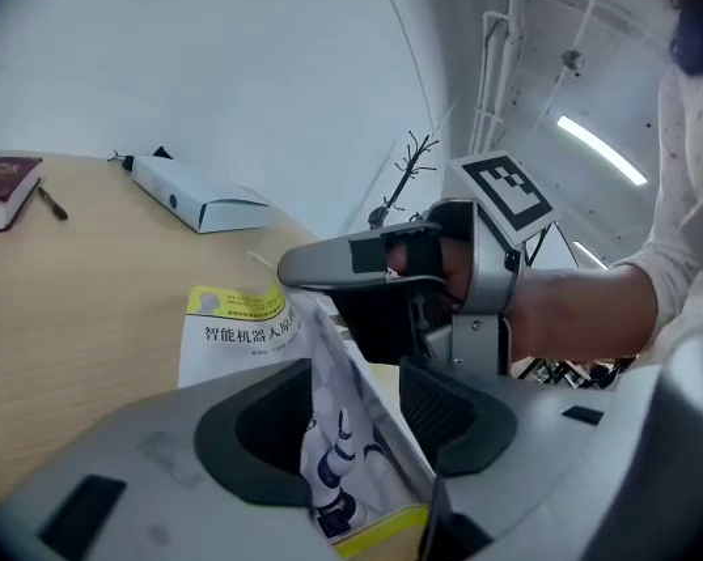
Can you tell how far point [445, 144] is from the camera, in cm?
238.4
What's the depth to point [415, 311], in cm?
14.8
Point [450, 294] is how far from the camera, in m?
0.119
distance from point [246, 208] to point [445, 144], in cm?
318.3
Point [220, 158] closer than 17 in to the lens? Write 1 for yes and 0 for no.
0
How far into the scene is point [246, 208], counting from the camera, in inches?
15.0
